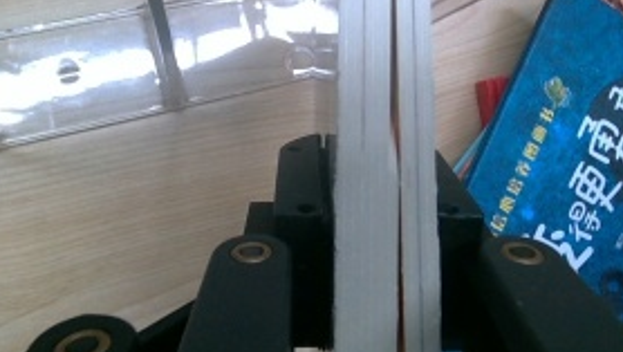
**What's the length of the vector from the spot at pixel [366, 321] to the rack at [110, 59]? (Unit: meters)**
About 0.185 meters, straight-line.

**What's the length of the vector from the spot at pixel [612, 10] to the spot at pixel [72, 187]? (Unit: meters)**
About 0.269 meters, straight-line.

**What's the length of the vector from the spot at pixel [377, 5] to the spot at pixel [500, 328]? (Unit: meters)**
About 0.051 meters, straight-line.

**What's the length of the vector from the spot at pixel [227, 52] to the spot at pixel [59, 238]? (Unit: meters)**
About 0.111 meters, straight-line.

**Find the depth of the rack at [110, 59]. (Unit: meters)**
The depth is 0.211 meters.

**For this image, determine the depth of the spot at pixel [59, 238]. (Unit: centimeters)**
Depth: 21.0 centimeters.

